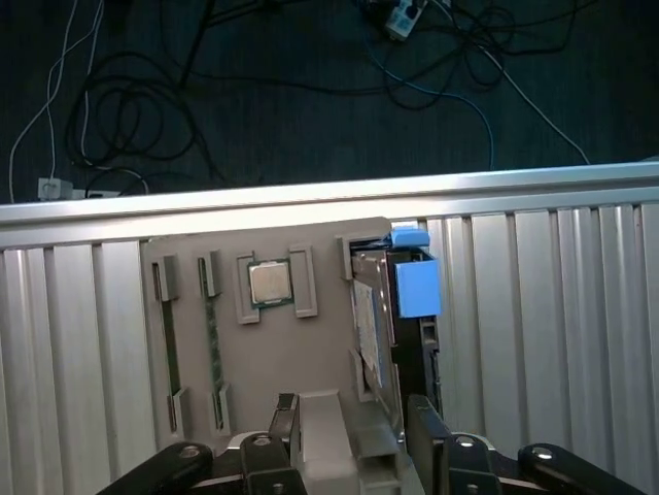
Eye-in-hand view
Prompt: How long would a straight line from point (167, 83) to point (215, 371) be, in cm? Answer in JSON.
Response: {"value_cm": 110.0}

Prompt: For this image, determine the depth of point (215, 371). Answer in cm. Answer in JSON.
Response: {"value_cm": 32.3}

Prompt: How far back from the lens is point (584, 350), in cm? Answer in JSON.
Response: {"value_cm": 36.3}

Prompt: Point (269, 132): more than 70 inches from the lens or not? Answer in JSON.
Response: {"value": false}

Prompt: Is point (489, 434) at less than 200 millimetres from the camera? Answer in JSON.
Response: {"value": false}

